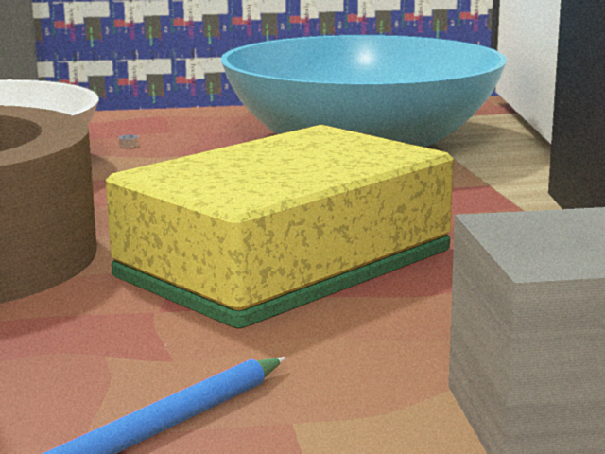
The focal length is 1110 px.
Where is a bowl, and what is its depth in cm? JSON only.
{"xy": [366, 102], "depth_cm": 51.2}
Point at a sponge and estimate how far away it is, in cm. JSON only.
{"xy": [277, 220], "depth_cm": 35.7}
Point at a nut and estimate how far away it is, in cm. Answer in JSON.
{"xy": [129, 141], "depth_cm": 58.1}
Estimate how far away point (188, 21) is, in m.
3.436
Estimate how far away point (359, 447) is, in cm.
28.5
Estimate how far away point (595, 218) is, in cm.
29.7
